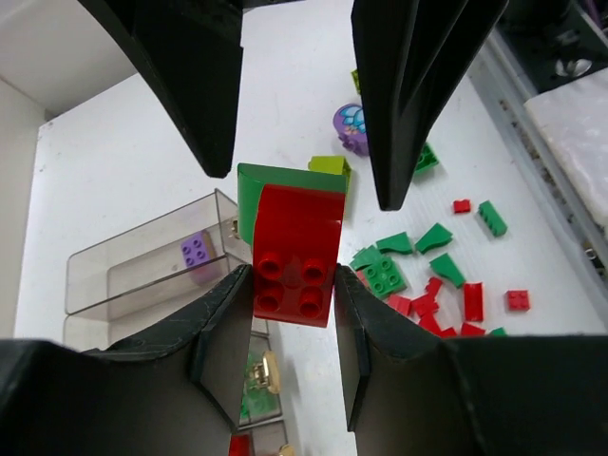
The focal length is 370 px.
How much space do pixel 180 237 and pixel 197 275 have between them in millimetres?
98

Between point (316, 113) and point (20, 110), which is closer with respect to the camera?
point (316, 113)

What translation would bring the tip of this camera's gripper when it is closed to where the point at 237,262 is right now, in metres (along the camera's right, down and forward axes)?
(-0.067, 0.014, 0.238)

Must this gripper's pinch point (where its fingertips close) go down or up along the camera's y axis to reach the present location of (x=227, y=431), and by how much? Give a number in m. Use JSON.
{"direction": "down", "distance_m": 0.036}

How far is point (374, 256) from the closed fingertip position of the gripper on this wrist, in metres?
0.23

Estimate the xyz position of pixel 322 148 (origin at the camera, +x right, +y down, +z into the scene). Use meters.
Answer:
(0.019, -0.103, 0.453)

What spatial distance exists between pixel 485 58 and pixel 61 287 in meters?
0.64

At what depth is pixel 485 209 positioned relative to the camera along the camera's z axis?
347 mm

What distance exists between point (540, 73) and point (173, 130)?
480mm

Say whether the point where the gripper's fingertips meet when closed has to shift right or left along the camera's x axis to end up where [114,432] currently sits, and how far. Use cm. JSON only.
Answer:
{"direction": "left", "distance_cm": 2.0}

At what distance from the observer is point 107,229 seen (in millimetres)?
540

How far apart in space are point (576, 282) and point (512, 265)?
0.163 ft

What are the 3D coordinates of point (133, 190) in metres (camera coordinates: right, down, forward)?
(-0.257, -0.063, 0.548)

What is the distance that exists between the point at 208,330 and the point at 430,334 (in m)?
0.05

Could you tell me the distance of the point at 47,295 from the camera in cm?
53.8

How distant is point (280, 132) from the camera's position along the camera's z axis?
0.48m

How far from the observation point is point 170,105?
14.8cm

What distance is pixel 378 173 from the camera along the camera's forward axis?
0.386ft

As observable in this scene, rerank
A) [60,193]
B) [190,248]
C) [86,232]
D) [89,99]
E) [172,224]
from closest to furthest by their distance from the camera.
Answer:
1. [190,248]
2. [172,224]
3. [86,232]
4. [60,193]
5. [89,99]

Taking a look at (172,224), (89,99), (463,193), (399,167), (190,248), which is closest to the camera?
(399,167)

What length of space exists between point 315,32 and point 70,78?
1.569 ft

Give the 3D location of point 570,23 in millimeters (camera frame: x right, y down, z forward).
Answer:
(276, -220, 386)

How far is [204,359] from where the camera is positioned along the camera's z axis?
0.253ft

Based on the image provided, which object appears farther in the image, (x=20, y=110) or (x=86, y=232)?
(x=20, y=110)

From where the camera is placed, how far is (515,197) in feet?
1.16

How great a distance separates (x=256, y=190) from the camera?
0.15 metres

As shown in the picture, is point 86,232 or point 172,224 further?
point 86,232
